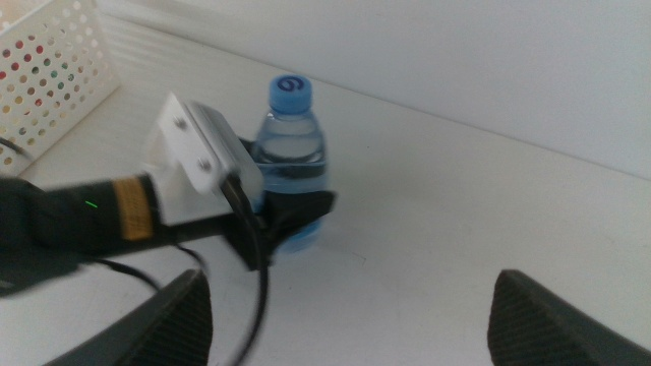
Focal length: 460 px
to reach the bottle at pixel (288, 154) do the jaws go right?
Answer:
No.
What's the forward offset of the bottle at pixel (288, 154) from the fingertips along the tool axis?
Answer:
22.6 centimeters.
